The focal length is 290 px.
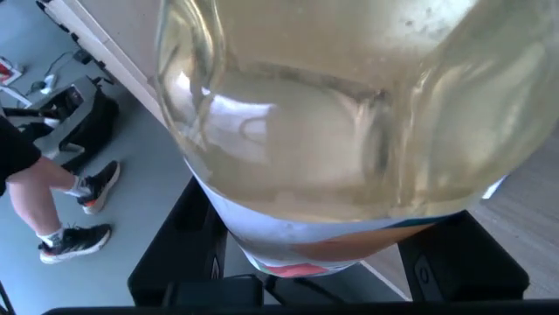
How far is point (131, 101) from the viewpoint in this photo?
74.38 inches

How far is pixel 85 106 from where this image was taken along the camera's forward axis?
1.637 m

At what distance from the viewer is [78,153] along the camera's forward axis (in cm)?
159.3

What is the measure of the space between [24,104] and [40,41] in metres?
1.129

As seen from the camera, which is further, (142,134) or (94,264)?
(142,134)

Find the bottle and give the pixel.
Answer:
(349, 131)

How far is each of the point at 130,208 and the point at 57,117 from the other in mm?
759

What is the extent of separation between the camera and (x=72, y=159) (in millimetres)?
1587

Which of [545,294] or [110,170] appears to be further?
[110,170]

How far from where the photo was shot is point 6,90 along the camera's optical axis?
7.238ft

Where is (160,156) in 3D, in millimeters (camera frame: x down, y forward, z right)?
(4, 1559, -654)

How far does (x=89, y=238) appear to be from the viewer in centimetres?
134.4

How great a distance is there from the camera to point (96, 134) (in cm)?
164.2

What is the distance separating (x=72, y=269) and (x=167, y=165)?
0.632 meters

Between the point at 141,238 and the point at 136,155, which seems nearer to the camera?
the point at 141,238

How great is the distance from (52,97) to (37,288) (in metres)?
1.134

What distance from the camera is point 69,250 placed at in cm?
132.1

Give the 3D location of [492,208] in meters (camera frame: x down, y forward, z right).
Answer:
(0.062, 0.330, 0.248)
